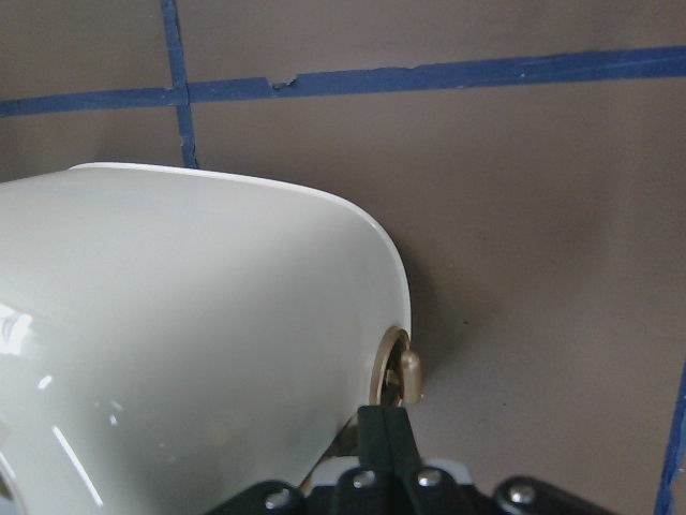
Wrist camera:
Depth difference? the surface at (428, 334) vs. the surface at (168, 268).
98 mm.

Guess how far the surface at (138, 184) is from the lens.
219 mm.

Depth estimate for the surface at (66, 427), please.
108 mm.

does the surface at (531, 61) sit closer to the lens than the surface at (24, 26) does
Answer yes or no.
Yes.

How far off is the surface at (398, 160) from whoever took this picture?
220 mm.

The surface at (66, 427) from the surface at (24, 26), distance?
287 mm.

distance from the surface at (531, 61) to the surface at (428, 334)?
128 mm.

